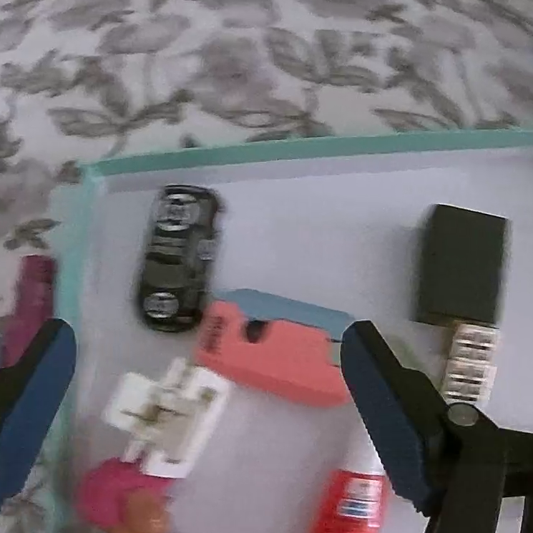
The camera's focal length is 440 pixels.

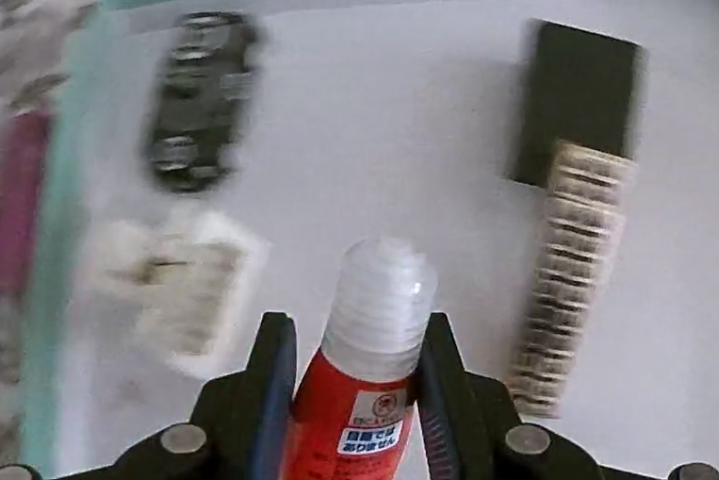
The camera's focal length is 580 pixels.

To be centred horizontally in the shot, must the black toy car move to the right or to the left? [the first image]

right

